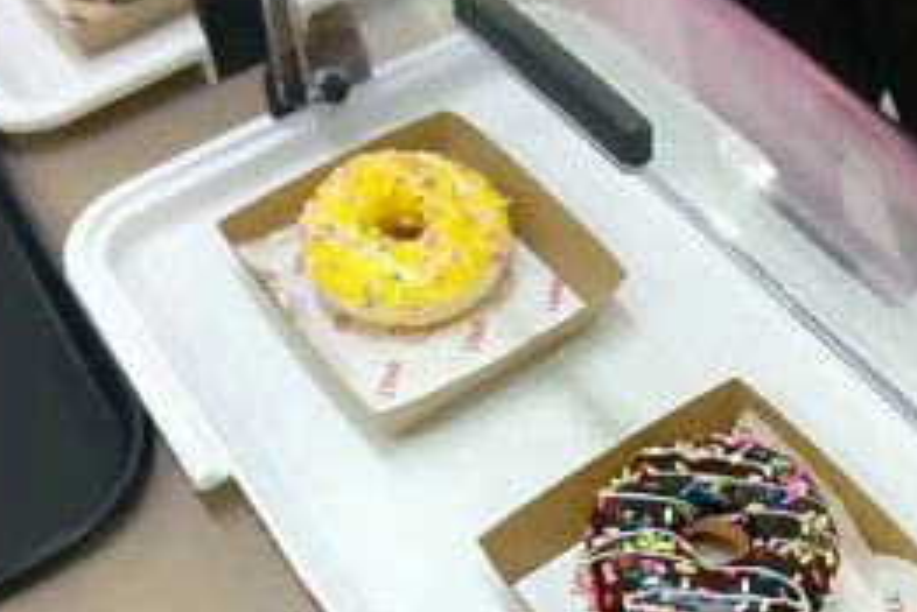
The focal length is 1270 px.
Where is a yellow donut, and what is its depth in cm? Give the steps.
Pixel: (404, 232)
Endpoints: (302, 237), (509, 237)
Size in the image = 509 - 302 = 207 px
Physical size ≈ 8.9 cm
Distance = focal length × physical size / size in the image = 1270 × 8.9 / 207 = 54.6 cm
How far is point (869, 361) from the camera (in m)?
0.312
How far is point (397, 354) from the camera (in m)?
0.530
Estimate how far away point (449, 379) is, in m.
0.522
